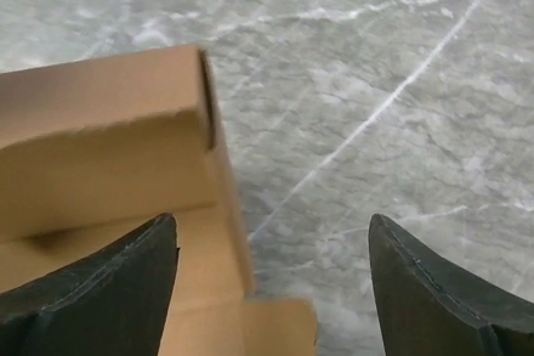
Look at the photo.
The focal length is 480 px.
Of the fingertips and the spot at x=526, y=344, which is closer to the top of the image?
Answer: The fingertips are closer to the top edge than the spot at x=526, y=344.
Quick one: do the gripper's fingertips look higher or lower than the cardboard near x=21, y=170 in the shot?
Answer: The gripper's fingertips are lower in the shot.
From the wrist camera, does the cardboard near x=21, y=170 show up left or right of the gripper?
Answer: Easy: left.
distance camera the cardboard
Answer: Maybe 5.5 in.
